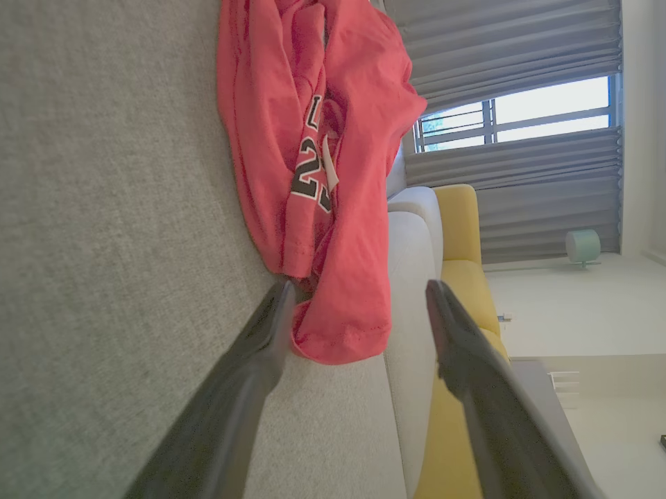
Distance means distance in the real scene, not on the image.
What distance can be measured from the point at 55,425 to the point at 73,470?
0.016 metres

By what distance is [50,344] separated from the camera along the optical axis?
101 millimetres

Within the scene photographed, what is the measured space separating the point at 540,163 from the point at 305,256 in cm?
374.8

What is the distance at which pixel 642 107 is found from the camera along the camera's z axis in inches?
108.85

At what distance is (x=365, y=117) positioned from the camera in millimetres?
191

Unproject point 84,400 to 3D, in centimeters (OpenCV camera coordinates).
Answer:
(-7.8, 4.8, 10.7)

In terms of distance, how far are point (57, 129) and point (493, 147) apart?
12.269 ft

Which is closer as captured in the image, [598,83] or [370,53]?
[370,53]

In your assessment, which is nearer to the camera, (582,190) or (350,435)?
(350,435)

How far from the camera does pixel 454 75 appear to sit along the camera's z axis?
3257mm

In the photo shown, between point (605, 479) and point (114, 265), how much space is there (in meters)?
1.928

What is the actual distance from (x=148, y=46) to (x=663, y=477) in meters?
2.082

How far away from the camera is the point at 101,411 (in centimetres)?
11.1

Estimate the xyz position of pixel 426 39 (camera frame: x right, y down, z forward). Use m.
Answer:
(0.899, -2.028, 3.250)

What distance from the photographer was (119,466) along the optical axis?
4.45 inches

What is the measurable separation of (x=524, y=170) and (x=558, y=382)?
2.269 metres

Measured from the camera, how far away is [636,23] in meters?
2.656

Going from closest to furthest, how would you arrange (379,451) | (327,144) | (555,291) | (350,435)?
1. (327,144)
2. (350,435)
3. (379,451)
4. (555,291)

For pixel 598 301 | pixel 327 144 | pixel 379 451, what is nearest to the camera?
pixel 327 144

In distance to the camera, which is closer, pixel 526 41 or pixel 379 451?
pixel 379 451

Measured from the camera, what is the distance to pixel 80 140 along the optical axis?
0.116 meters

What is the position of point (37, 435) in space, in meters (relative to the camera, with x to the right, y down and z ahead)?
(-0.084, 0.053, 0.095)

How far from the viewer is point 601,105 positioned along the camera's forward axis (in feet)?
10.033
